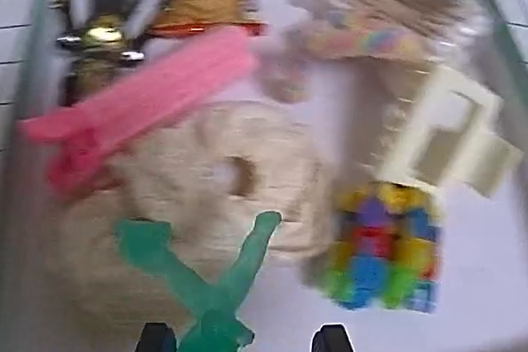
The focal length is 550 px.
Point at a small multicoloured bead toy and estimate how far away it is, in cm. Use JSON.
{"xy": [383, 257], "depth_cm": 17.4}
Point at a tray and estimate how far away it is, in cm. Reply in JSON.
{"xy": [521, 321], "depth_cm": 19.3}
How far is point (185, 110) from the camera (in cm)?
22.8
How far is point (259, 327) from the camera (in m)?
0.202
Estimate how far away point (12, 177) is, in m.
0.237
